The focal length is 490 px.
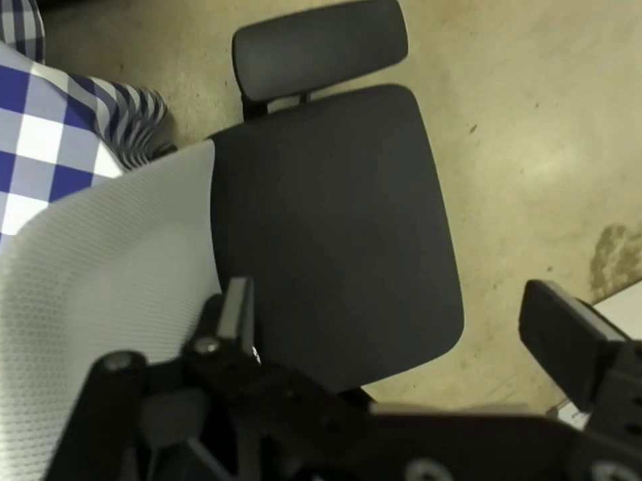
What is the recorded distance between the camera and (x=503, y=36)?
1.49 metres

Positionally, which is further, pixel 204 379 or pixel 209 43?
pixel 209 43

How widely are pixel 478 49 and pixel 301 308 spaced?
3.457 ft

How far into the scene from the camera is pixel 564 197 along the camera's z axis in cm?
163.8

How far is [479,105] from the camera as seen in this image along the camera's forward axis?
151.4 centimetres

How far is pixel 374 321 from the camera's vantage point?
878mm

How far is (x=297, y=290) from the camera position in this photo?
841 millimetres

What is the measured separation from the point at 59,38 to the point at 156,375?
138.5 centimetres

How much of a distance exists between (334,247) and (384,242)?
0.307ft

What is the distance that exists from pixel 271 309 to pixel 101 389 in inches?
29.27

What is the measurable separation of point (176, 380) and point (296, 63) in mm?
604

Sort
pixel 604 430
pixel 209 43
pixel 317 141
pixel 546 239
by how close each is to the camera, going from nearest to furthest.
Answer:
1. pixel 604 430
2. pixel 317 141
3. pixel 209 43
4. pixel 546 239

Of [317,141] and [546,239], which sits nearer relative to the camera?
[317,141]

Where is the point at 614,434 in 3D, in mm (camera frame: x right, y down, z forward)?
(49, 32, 84)

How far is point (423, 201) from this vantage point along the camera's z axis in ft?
2.92

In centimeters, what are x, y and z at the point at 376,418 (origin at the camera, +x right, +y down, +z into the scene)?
(1.0, 3.1, 8.6)

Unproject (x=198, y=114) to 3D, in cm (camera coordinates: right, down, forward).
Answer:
(-33.7, -34.5, 132.8)

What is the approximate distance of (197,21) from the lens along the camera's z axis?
4.227ft

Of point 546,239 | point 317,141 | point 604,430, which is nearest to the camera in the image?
point 604,430

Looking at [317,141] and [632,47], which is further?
[632,47]

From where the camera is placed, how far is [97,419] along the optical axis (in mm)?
89

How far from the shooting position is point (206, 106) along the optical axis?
1.33 metres

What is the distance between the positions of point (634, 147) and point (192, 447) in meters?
1.90
